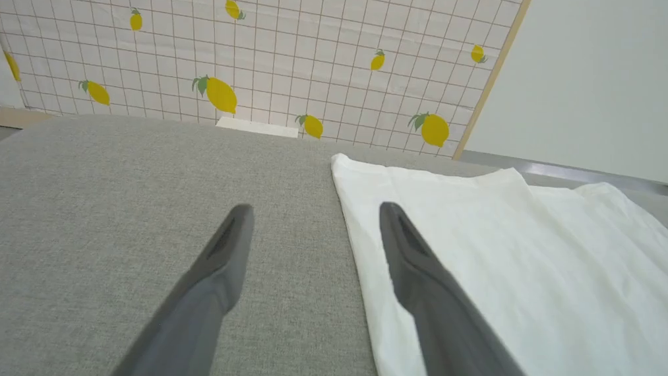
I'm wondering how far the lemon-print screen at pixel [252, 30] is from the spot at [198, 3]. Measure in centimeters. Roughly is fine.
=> Close to 14 cm.
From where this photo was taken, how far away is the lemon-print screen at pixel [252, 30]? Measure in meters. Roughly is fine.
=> It's about 0.77 m away.
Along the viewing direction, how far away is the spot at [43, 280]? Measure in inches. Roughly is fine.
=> Approximately 7 in.
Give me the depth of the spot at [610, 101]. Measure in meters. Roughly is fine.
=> Around 1.08 m.
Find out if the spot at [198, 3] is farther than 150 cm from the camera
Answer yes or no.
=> no
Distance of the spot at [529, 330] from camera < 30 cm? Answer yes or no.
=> yes
